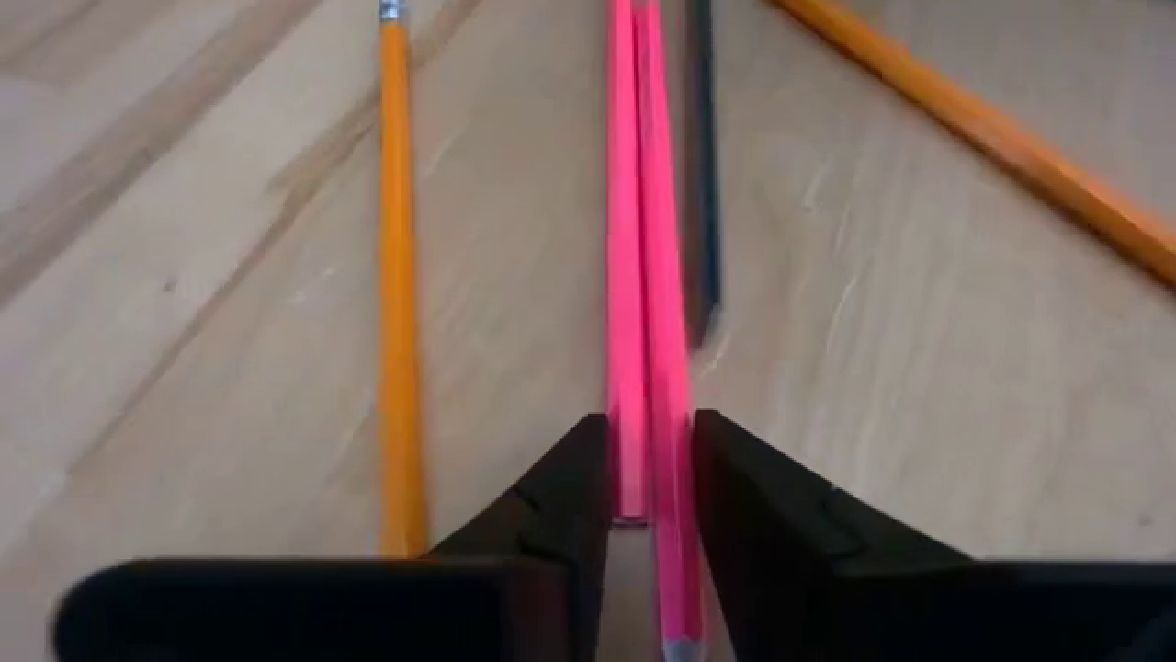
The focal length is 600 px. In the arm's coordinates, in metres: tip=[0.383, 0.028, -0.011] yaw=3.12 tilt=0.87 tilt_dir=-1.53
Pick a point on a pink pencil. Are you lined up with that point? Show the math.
Pink pencil: pixel (627, 258)
Going straight down, the gripper lands at: (648, 435)
Offset right in the picture ≈ -0.003 m
Offset up in the picture ≈ 0.037 m
Picture right, in the arm's axes = (cos(yaw), sin(yaw)) = (cos(3.12), sin(3.12)) = (-1.000, 0.022)
Picture up, in the arm's axes = (-sin(yaw), cos(yaw)) = (-0.022, -1.000)
Move = offset right × picture right + offset up × picture up = -0.003 × (-1.000, 0.022) + 0.037 × (-0.022, -1.000) = (0.002, -0.037) m
Target = tip + move = (0.383, 0.028) + (0.002, -0.037) = (0.385, -0.009) m
Distance to move = √(0.002² + (-0.037)²) = 0.037 m
Lined up (within 0.02 m)? 0.037 ≥ 0.02, so no
